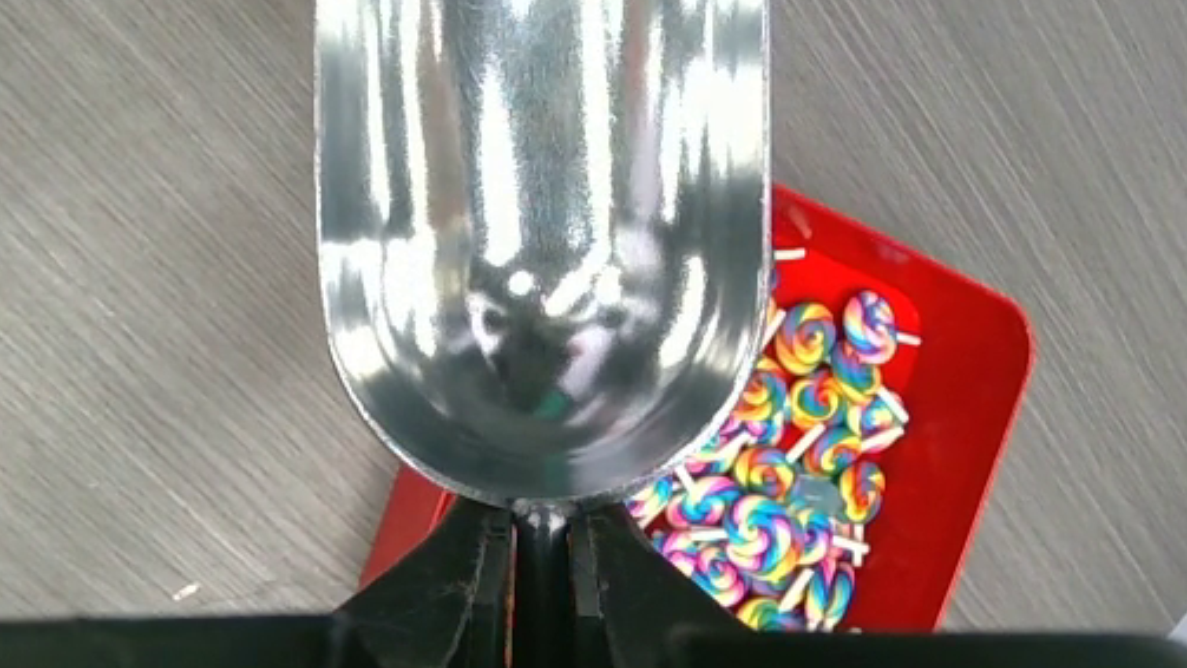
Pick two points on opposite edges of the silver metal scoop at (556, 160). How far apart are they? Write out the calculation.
Actual span: about 6.0 cm
Opposite edges: (317, 160), (765, 160)
Apparent span = 765 - 317 = 448 px
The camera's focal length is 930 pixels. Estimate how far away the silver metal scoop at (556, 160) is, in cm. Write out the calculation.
Depth = focal length * actual span / apparent span = 930 * 6.0 / 448 = 12.5 cm
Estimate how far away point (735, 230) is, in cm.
12.4
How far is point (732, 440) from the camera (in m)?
0.331
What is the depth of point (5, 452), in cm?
26.4
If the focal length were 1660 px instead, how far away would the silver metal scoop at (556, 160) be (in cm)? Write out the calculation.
Depth = focal length * actual span / apparent span = 1660 * 6.0 / 448 = 22.2 cm
